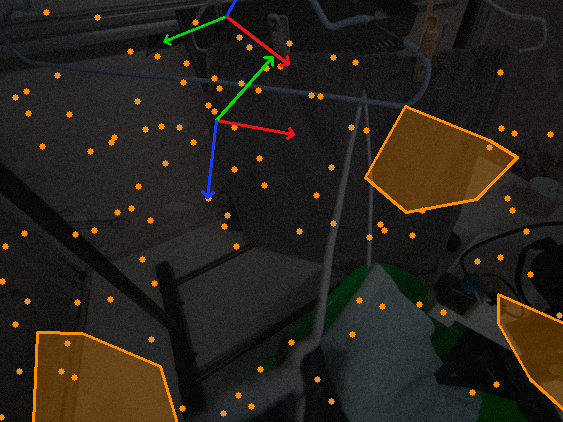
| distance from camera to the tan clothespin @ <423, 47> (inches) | 9.0 |
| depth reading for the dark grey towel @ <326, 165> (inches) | 14.5 |
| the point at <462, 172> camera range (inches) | 12.1 |
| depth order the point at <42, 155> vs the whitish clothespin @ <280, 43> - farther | point at <42, 155> |
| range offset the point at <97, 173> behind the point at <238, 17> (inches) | 4.3 |
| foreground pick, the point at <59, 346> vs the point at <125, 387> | point at <125, 387> |
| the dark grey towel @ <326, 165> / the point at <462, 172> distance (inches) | 7.3 |
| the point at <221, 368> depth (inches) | 16.2 |
